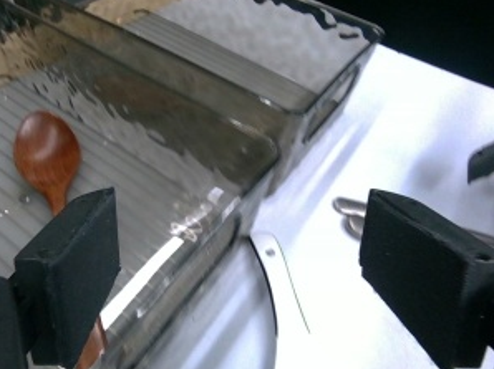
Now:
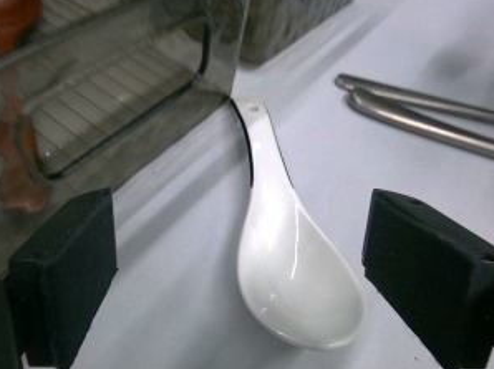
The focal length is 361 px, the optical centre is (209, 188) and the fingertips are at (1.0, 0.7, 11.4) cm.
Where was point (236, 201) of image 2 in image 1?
[263, 345]
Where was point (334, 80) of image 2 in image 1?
[332, 203]
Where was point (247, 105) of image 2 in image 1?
[264, 247]
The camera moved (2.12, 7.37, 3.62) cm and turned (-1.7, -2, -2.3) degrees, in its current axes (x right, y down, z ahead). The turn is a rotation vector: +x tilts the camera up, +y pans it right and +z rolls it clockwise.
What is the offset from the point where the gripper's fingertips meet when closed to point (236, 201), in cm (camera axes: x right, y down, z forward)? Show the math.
Match in image 1: (263, 345)
Lens distortion: small
Without the rotation = (263, 345) rotated by (1.7, 2, 2.3) degrees = (269, 336)
Shift in y = 336 − 201 = 135 px
Pixels from centre = 336 − 188 = 148 px
Depth = (focal length × move down − pixels from centre × move ahead) / shift = (361 × 7.37 − 148 × 3.62) / 135 = (2660.57 − 535.76) / 135 = 2124.81 / 135 = 15.7 cm
Right of the camera = (x − centre x) × depth / focal length = (236 − 209) × 15.7 / 361 = 1.2 cm
Down from the camera = (y − centre y) × depth / focal length = (201 − 188) × 15.7 / 361 = 0.6 cm
Offset = (right, down, depth) − fingertips = (1.2, 0.6, 15.7) − (1.0, 0.7, 11.4) = (0.2, -0.1, 4.3) cm
Between the fingers? no
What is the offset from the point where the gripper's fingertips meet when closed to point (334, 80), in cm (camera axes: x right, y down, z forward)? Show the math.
Match in image 1: (332, 203)
Lens distortion: small
Without the rotation = (332, 203) rotated by (1.7, 2, 2.3) degrees = (346, 198)
Shift in y = 198 − 80 = 118 px
Pixels from centre = 198 − 188 = 10 px
Depth = (focal length × move down − pixels from centre × move ahead) / shift = (361 × 7.37 − 10 × 3.62) / 118 = (2660.57 − 36.2) / 118 = 2624.37 / 118 = 22.2 cm
Right of the camera = (x − centre x) × depth / focal length = (334 − 209) × 22.2 / 361 = 7.7 cm
Down from the camera = (y − centre y) × depth / focal length = (80 − 188) × 22.2 / 361 = -6.6 cm
Offset = (right, down, depth) − fingertips = (7.7, -6.6, 22.2) − (1.0, 0.7, 11.4) = (6.7, -7.3, 10.8) cm
Between the fingers? no
